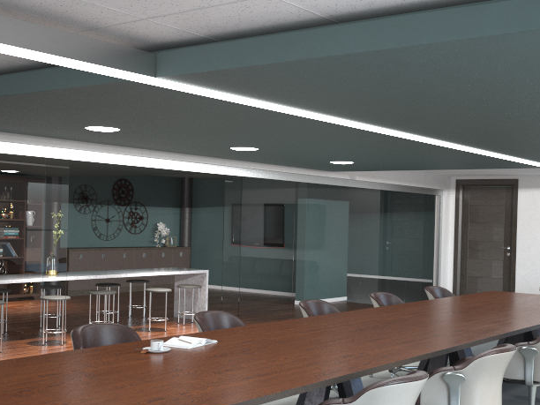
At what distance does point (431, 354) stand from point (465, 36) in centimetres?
210

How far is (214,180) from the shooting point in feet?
51.9

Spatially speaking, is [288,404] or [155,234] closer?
[288,404]

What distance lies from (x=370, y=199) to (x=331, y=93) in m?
7.04

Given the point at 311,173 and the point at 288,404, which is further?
the point at 311,173

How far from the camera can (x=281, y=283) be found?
30.3ft

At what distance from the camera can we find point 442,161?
7.67m

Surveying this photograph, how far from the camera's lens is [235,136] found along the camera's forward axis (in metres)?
5.98

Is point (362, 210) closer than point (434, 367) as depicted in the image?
No

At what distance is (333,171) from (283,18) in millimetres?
6746

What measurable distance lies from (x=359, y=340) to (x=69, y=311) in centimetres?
773

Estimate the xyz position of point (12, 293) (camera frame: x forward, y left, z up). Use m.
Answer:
(6.43, 2.09, -0.74)

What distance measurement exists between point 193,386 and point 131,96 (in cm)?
166

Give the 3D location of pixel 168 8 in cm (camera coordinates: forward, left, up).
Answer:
(300, 38, 73)

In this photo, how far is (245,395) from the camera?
3075 millimetres

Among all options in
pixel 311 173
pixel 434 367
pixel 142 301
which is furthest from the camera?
pixel 142 301

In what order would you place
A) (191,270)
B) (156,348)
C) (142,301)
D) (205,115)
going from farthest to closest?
(142,301) → (191,270) → (205,115) → (156,348)

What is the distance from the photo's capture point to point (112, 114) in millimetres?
4913

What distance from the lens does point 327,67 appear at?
3208mm

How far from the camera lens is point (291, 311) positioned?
9398mm

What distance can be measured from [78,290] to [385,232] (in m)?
5.67

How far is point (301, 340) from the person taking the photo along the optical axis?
4.55 m

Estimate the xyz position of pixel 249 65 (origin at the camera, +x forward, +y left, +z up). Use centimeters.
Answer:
(324, 8, 56)
